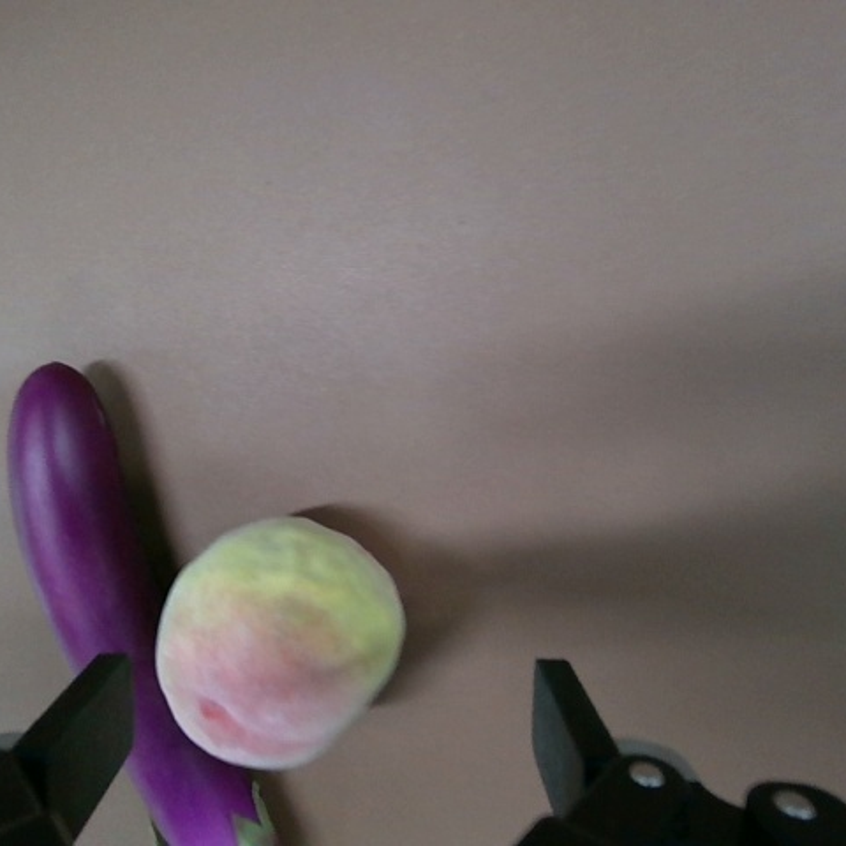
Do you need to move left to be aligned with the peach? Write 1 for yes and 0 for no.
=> 1
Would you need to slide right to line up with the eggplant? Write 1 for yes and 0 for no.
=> 0
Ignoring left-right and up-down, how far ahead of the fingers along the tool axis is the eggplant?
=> 6.6 centimeters.
